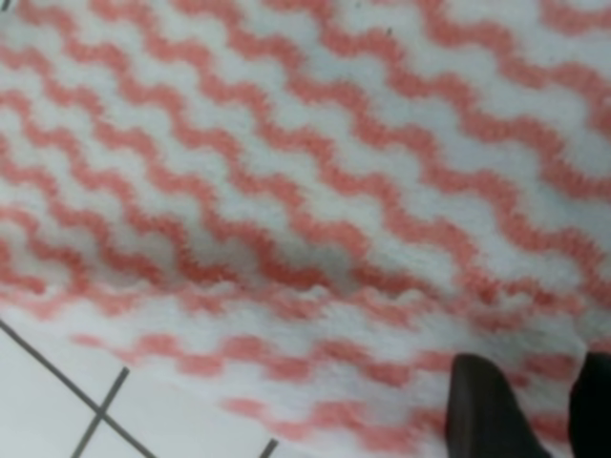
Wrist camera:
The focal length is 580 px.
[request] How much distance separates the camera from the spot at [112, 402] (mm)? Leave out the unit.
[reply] 180
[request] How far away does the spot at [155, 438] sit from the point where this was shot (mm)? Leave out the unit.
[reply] 176
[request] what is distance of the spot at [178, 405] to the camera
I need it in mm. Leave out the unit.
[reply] 172
